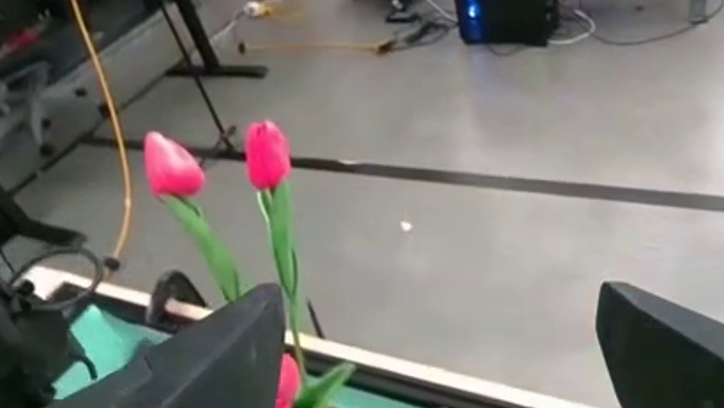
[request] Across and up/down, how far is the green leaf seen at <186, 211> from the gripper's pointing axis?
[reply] Move the gripper 6.0 inches to the left and 3.1 inches down.
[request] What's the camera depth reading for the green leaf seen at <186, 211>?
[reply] I'd estimate 14.9 inches.
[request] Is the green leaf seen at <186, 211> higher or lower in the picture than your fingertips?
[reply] The green leaf seen at <186, 211> is higher in the picture.
